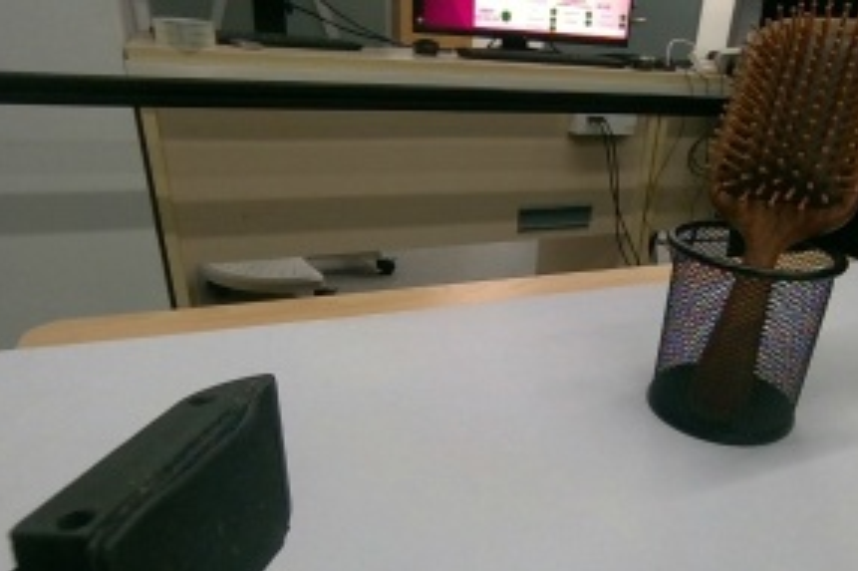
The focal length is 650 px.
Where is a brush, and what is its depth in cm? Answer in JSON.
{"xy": [820, 58], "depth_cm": 33.5}
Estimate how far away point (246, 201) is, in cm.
135.8
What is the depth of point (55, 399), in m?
0.336
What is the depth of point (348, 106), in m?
1.054
